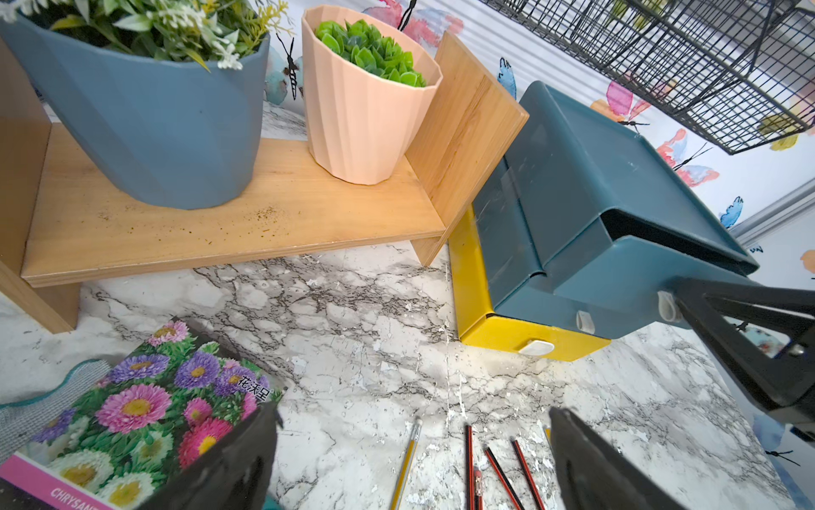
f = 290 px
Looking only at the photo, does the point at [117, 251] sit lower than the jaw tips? No.
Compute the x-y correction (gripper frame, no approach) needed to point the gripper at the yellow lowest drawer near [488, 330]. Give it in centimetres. Shift 8.6 centimetres right and 12.3 centimetres down.
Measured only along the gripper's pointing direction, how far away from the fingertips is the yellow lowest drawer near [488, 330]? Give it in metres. Something like 0.191 metres.
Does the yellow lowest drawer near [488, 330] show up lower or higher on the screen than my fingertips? The yellow lowest drawer near [488, 330] is higher in the photo.
